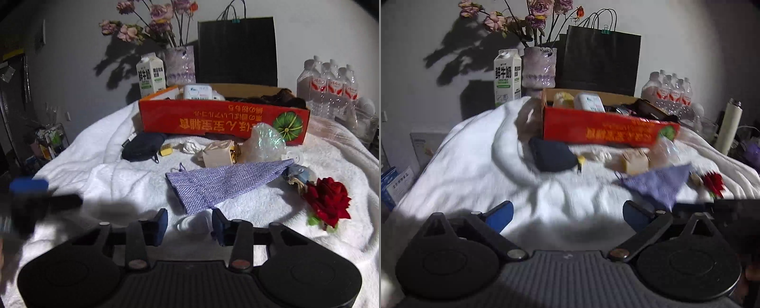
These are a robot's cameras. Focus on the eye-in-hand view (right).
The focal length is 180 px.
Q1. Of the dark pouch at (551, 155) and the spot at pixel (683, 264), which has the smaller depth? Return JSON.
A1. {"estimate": "spot at pixel (683, 264)"}

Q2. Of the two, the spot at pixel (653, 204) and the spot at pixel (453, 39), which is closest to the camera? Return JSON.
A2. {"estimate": "spot at pixel (653, 204)"}

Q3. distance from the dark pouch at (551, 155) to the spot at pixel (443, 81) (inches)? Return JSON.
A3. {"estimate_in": 30.7}

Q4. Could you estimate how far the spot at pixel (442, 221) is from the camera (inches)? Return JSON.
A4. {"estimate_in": 2.8}

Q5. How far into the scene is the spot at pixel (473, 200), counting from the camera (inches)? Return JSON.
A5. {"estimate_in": 8.5}

